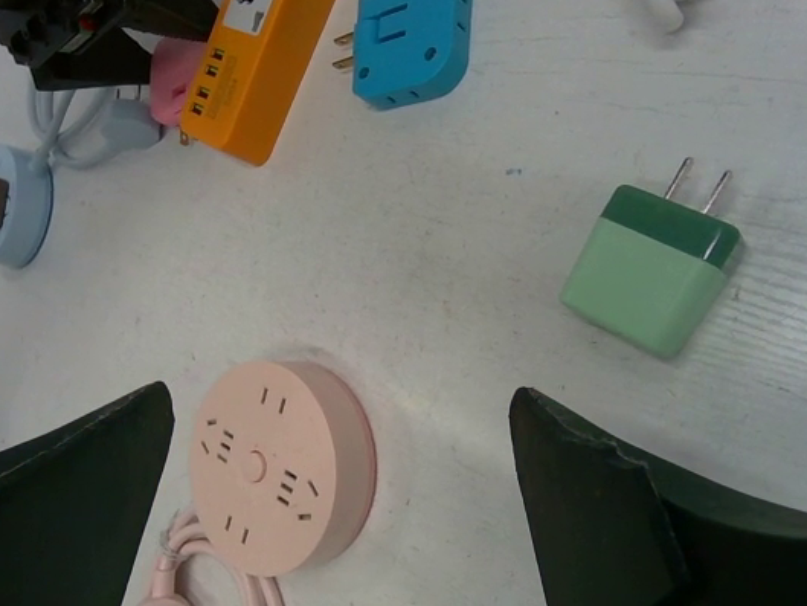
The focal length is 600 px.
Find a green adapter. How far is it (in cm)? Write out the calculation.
Position in the image: (647, 278)
Edge pixels: (601, 217), (727, 282)
Size in the image = √((727 − 601)² + (282 − 217)²) = 142 px
Actual size ≈ 4.3 cm
Distance = focal length × actual size ÷ size in the image = 600 × 4.3 ÷ 142 = 18.2 cm
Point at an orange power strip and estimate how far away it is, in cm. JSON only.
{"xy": [278, 3], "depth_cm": 29.7}
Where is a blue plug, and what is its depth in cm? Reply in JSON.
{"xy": [414, 0], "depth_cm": 26.5}
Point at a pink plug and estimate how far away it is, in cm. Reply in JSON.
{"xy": [176, 61], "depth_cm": 37.0}
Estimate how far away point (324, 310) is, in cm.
30.3
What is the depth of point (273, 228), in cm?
33.0
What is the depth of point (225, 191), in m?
0.358
